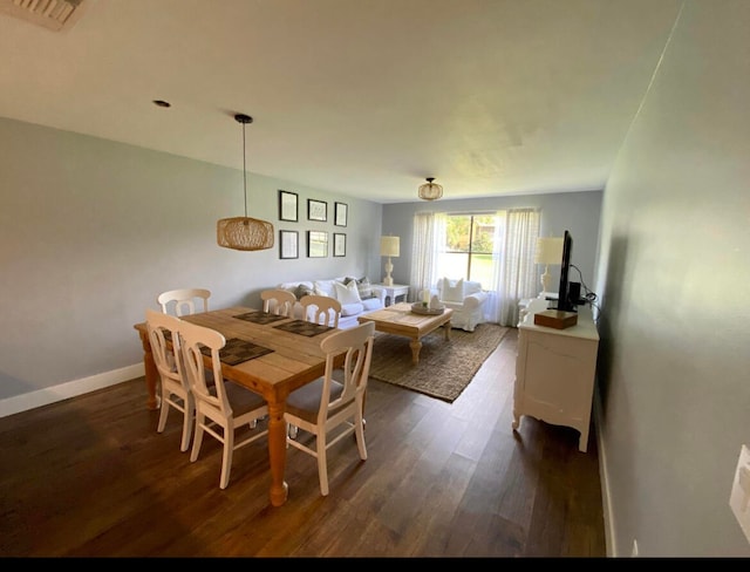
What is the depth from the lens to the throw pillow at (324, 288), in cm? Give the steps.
Edges: (314, 288), (333, 288)
Real size across the view ≈ 31.4 cm
Size in pixels = 333 − 314 = 19 px
Focal length ≈ 310 px
Distance = focal length × real size ÷ size in pixels = 310 × 31.4 ÷ 19 = 512.3 cm
